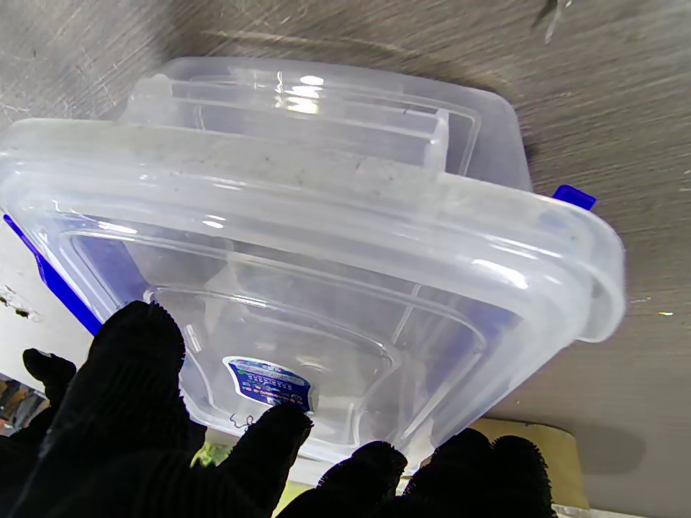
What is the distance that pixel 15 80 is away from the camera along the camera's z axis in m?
0.148

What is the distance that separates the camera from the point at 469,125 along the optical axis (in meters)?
0.116

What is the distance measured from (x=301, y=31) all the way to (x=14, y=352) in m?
0.636

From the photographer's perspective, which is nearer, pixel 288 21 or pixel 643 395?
pixel 288 21

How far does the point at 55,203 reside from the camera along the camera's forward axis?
0.227ft

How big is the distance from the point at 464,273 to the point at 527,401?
253 mm

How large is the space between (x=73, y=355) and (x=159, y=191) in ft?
1.720

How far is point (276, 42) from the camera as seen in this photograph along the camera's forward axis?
0.391ft

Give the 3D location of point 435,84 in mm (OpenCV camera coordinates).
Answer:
(24, -48, 116)

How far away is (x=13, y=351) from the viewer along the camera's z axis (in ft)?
1.629

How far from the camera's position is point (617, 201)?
143 mm

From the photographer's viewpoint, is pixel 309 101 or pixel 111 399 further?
pixel 309 101

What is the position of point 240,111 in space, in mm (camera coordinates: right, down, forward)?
(-31, -43, 113)

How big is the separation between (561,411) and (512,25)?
25.1 cm

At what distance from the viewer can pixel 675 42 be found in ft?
0.344

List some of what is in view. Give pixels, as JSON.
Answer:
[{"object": "blue label", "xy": [268, 384]}]

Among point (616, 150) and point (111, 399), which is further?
point (616, 150)

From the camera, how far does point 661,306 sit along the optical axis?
0.178 meters
